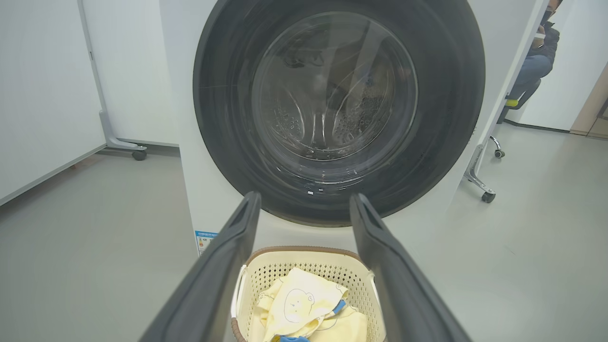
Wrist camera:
1. Need to know if the seated person at [530, 71] is further from the camera than the surface at [520, 102]. Yes or no?
No.
2. Looking at this photo, what's the depth of the surface at [435, 217]? [centimeters]
Approx. 51.4 cm.
3. How much larger is the depth of the surface at [83, 165] than that of the surface at [290, 222]? [centimeters]
Approx. 52.2 cm.
4. What is the depth value of the surface at [335, 102]? [centimeters]
Approx. 45.7 cm.
5. How far from the camera would you say the surface at [447, 223] is? [centimeters]
Approx. 88.8 cm.
6. Where along the depth axis is the surface at [283, 28], counting from the camera? [centimeters]
Approx. 36.2 cm.
